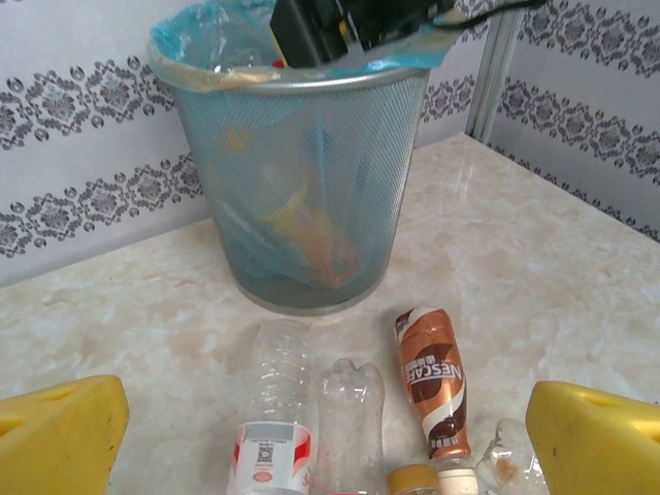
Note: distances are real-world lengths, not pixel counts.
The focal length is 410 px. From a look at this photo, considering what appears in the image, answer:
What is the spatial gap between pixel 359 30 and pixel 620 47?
0.515 meters

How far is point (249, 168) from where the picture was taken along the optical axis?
0.339 metres

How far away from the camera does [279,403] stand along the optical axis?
39.9cm

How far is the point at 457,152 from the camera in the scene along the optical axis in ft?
2.474

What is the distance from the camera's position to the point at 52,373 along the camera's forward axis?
427 mm

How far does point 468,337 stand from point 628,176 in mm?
421

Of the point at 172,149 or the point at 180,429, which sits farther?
the point at 172,149

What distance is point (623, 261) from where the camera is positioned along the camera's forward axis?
53.8cm

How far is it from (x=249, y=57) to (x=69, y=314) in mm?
371

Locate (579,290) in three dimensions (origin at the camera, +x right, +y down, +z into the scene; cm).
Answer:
(32.0, 4.9, 50.2)

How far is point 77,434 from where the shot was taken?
77 mm

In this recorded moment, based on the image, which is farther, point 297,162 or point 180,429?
point 180,429

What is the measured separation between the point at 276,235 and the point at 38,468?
330 millimetres

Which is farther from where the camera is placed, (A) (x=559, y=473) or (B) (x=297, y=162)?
(B) (x=297, y=162)

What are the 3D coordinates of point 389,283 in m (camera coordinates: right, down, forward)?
(0.084, 0.041, 0.517)

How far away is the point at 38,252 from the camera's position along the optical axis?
0.525 m

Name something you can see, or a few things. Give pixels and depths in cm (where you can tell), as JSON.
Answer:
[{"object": "clear bottle", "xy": [352, 424]}, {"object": "red-and-white labelled bottle", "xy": [270, 411], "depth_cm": 39.3}, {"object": "brown bottle", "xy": [433, 382], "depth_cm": 35.8}, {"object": "bin", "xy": [298, 175], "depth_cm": 33.8}]

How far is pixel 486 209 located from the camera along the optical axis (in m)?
0.624
